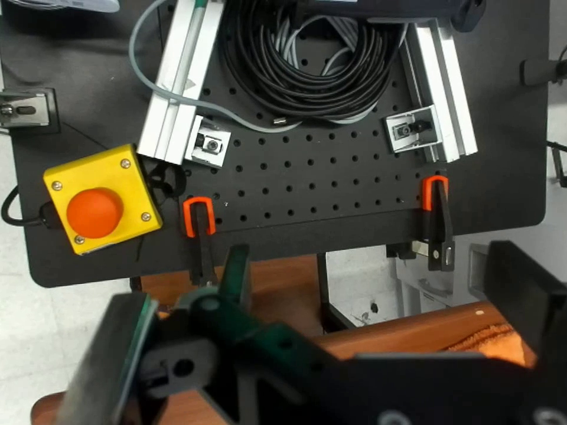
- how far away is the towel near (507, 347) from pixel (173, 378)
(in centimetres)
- 54.2 cm
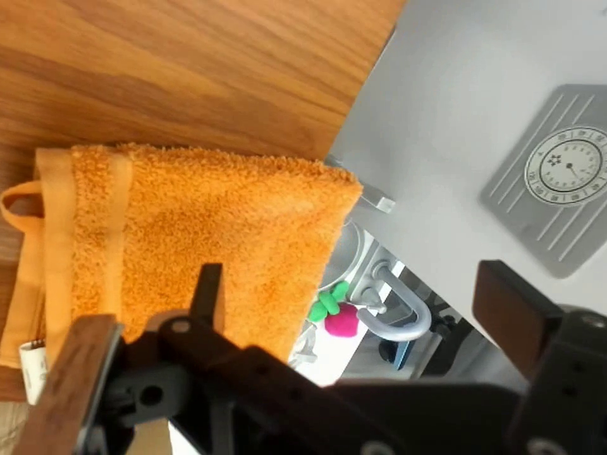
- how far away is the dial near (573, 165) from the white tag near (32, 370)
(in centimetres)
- 38.6 cm
